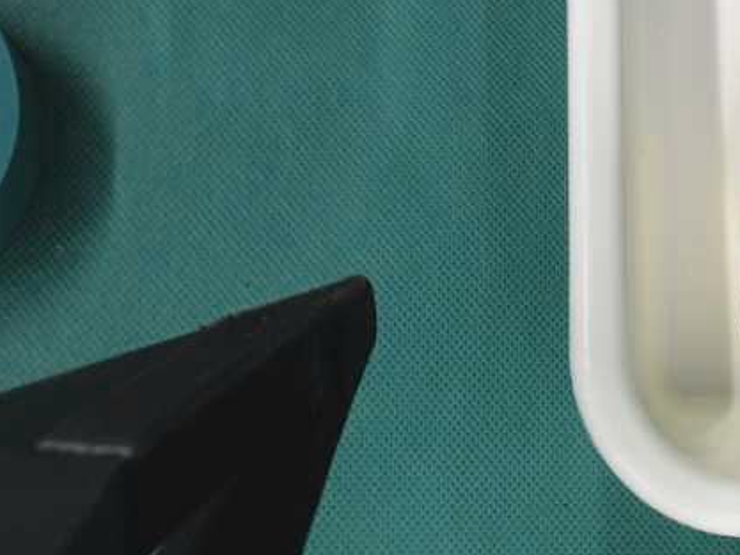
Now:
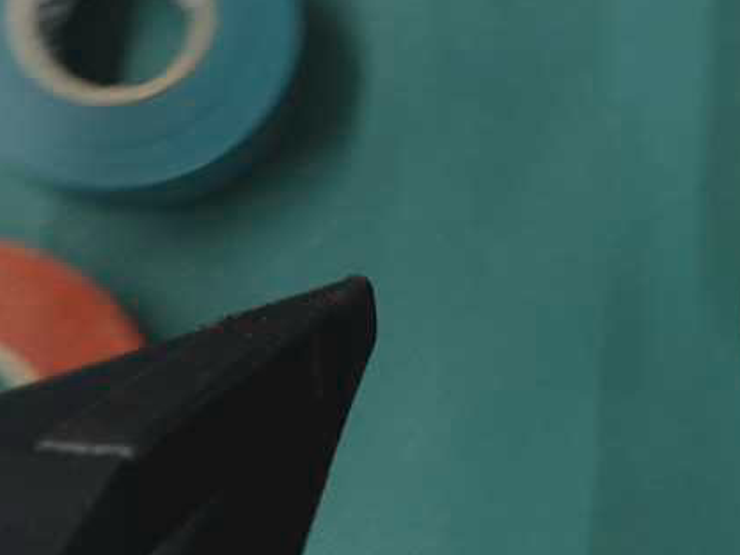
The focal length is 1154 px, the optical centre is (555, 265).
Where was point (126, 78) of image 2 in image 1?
out of view
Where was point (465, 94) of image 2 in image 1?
[223, 146]
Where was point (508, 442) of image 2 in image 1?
hidden
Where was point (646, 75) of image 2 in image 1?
[416, 101]
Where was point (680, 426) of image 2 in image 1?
[484, 468]
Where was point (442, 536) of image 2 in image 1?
out of view
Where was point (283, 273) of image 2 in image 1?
[42, 363]
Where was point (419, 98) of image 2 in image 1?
[173, 156]
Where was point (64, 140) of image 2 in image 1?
out of view
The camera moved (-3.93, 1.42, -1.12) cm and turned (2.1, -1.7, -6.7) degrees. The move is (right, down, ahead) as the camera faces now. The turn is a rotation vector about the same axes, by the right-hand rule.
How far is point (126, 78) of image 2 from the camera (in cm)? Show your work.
Same point in image 1: out of view, so can't triangulate
Depth by eye ~ 24.1 cm
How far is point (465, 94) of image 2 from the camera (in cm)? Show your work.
Same point in image 1: (223, 146)
Lens distortion: small
Without the rotation = (223, 146) rotated by (-2.1, 1.7, 6.7) degrees = (274, 154)
Shift in x = 274 - 465 = -191 px
Pixels from centre = 274 - 555 = -281 px
Depth = (focal length * move right - pixels from centre * move ahead) / shift = (1154 * (-3.93) - (-281) * (-1.12)) / (-191) = (-4535.22 - 314.72) / (-191) = -4849.94 / (-191) = 25.4 cm
